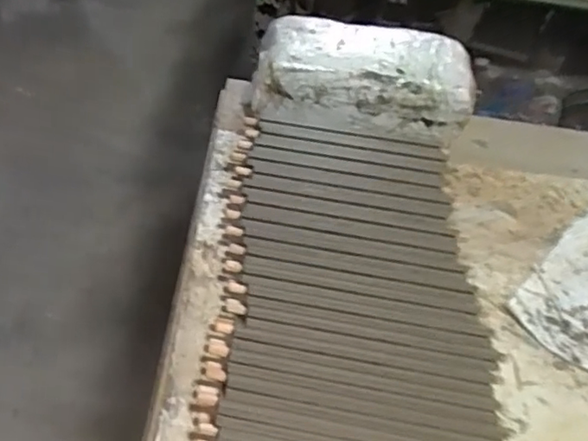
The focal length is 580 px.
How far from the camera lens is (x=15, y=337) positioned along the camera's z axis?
4.876 feet

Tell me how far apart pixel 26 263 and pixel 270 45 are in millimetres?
1265

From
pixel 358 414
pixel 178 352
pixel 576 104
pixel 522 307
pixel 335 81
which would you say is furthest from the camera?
pixel 576 104

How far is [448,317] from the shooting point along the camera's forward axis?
1.657 feet

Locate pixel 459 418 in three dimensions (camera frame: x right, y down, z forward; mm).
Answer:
(117, 145, 443)

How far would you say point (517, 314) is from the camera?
1.919ft

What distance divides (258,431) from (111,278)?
1.401 m

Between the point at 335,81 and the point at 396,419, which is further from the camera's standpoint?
the point at 335,81

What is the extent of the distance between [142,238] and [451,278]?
1418 millimetres

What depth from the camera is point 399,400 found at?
44.2 centimetres

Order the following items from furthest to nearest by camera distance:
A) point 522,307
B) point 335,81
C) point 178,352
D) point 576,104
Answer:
point 576,104
point 335,81
point 522,307
point 178,352

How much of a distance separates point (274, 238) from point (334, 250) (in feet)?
0.180

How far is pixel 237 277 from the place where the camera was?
51.3 centimetres

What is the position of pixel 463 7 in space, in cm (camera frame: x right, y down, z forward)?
(41.2, -53.3, 157.0)

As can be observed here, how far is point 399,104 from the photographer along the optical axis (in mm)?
686

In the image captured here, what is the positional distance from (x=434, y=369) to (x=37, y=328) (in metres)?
1.348

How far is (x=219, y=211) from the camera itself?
0.609m

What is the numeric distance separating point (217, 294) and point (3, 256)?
133.0 cm

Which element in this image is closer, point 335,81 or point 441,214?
point 441,214

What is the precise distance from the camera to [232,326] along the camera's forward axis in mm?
476

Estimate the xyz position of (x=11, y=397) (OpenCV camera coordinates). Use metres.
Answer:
(-0.701, 0.441, 1.337)

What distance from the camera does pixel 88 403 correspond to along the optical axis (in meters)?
1.343

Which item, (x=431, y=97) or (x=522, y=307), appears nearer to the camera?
(x=522, y=307)
